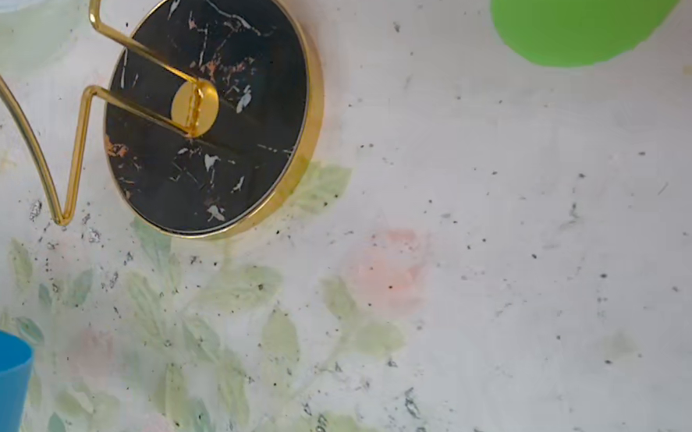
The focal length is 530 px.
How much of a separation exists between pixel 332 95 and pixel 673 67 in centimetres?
15.0

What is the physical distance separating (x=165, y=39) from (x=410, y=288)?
0.213 m

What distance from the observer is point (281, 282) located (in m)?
0.320

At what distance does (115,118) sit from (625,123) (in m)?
0.285

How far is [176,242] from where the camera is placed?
0.343m

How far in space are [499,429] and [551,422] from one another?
0.022 m

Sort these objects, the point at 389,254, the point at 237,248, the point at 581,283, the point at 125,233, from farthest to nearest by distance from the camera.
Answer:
the point at 125,233 → the point at 237,248 → the point at 389,254 → the point at 581,283

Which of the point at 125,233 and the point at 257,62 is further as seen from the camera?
the point at 125,233

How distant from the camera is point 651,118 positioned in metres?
0.283

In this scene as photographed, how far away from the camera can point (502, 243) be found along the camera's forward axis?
0.293 m

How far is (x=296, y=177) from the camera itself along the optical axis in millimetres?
318

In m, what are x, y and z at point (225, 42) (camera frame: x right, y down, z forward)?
(-0.077, -0.100, 0.322)

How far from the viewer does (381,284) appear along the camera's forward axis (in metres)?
0.305

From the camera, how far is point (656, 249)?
10.93 inches

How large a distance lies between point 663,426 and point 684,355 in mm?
30

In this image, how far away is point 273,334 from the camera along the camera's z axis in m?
0.318

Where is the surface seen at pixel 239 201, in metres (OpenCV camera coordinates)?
(-0.066, -0.007, 0.310)

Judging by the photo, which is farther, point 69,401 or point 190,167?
point 69,401

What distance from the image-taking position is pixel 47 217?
0.378 metres

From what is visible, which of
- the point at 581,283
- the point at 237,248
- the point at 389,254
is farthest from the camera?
the point at 237,248

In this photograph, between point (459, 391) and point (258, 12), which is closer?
point (459, 391)

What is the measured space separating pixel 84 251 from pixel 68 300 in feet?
0.130

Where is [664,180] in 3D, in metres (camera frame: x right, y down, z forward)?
(0.130, -0.013, 0.280)
